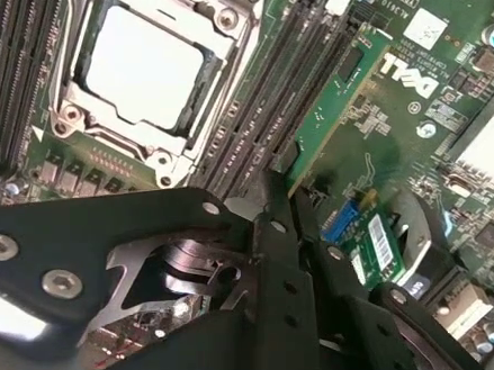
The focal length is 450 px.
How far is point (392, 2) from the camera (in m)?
0.174
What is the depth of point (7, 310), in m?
0.069
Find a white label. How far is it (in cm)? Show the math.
Pixel: (425, 28)
Endpoints: (412, 20), (439, 38)
Apparent size = √((439 − 412)² + (38 − 20)²) = 32 px
Real size ≈ 1.3 cm
Distance = focal length × real size / apparent size = 450 × 1.3 / 32 = 18.3 cm
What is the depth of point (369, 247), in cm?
18.1
